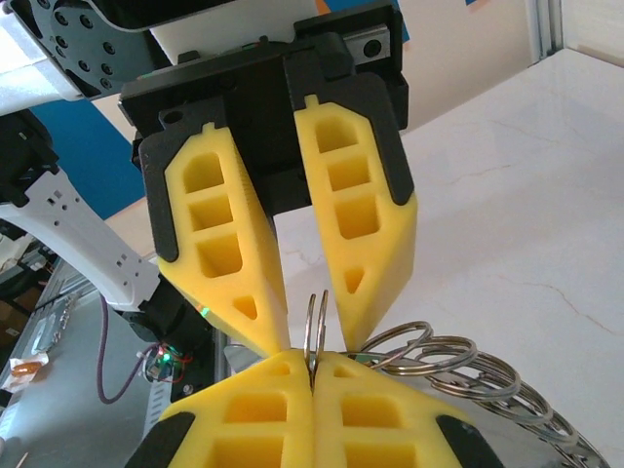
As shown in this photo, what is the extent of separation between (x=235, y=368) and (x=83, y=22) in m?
0.453

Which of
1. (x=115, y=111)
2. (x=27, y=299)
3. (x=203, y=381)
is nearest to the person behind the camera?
(x=203, y=381)

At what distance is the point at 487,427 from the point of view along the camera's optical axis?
34.9 centimetres

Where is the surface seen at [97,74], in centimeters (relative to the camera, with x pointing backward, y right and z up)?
(-19.7, -11.0, 8.3)

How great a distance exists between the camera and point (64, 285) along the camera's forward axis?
978 millimetres

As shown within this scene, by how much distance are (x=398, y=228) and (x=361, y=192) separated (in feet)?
0.043

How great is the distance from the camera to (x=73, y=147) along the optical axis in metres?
0.689

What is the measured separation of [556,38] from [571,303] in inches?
22.06

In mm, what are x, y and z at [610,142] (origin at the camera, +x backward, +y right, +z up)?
(-494, 392, 119)

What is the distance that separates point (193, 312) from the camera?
22.25 inches

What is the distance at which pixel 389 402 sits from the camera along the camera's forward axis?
7.0 cm

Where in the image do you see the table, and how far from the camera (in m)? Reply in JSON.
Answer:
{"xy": [507, 195], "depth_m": 0.516}

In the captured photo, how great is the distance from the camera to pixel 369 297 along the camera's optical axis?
89mm

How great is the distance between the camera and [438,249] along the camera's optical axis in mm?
510

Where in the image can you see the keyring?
[468,375]

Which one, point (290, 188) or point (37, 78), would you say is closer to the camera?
point (290, 188)

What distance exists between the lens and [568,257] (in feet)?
1.374

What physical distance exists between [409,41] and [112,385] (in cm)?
78.8

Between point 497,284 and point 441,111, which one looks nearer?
point 497,284
